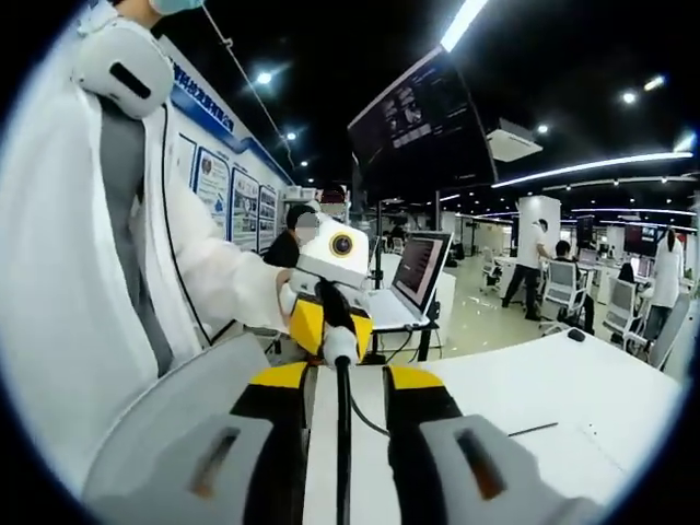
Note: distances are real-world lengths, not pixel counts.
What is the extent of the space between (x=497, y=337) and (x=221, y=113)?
3.993 m

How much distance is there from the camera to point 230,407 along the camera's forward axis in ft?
0.755

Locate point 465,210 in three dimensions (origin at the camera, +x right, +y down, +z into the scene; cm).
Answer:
(291.1, -134.2, 517.5)

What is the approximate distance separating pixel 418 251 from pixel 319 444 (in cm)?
61.2

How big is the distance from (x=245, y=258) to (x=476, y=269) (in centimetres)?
547.3

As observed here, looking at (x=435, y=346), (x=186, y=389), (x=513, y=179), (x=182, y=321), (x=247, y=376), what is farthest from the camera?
(x=513, y=179)

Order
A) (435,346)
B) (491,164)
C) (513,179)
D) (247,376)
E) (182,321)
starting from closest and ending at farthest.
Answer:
(182,321) < (247,376) < (491,164) < (435,346) < (513,179)

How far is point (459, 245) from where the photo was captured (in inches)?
202.37

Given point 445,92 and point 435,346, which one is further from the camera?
point 435,346

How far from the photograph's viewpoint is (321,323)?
15.8 centimetres

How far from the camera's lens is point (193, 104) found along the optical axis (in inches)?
51.22

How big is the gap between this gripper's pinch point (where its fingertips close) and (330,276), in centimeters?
14.4

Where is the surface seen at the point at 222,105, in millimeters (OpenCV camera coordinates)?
(-1412, -1760, 1818)

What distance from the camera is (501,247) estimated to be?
457.5 cm

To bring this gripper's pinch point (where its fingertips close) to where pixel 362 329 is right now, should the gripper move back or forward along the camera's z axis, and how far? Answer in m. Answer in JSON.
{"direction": "forward", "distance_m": 0.040}

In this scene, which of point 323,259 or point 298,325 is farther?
point 323,259

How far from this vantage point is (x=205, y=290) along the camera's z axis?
1.016ft

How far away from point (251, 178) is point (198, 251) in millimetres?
2871

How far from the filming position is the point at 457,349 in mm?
2016

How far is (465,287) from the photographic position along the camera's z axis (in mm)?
4462

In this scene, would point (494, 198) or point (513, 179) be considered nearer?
point (513, 179)

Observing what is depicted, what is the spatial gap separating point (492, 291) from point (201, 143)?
4.901 m

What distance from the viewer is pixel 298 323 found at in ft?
0.536

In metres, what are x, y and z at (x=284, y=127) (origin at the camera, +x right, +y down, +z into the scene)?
(-1.026, -2.164, 3.093)

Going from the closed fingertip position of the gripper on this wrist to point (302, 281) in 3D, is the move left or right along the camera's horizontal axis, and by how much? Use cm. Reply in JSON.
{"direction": "left", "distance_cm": 5.2}

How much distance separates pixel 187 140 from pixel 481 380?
2353 millimetres

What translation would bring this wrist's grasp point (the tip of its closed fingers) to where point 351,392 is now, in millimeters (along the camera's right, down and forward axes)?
(1, 249, 372)
